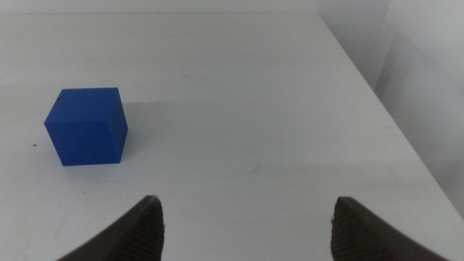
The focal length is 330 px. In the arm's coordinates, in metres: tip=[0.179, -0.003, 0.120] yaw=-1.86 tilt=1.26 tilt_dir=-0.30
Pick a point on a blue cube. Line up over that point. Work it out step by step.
Blue cube: pixel (85, 124)
Going straight down, the gripper lands: below the image
Offset right in the image: about -0.126 m
Offset up in the image: about 0.143 m
Image right, in the arm's axes = (cos(yaw), sin(yaw)) = (cos(-1.86), sin(-1.86)) = (-0.285, -0.958)
Image up, in the arm's axes = (-sin(yaw), cos(yaw)) = (0.958, -0.285)
Move = offset right * image right + offset up * image up = -0.126 * (-0.285, -0.958) + 0.143 * (0.958, -0.285) = (0.173, 0.080) m
Goal = tip + move = (0.179, -0.003) + (0.173, 0.080) = (0.352, 0.077) m
Length of the move = sqrt(0.173^2 + 0.080^2) = 0.191 m
Lined up before moving (within 0.02 m)? 0.191 >= 0.02, so no
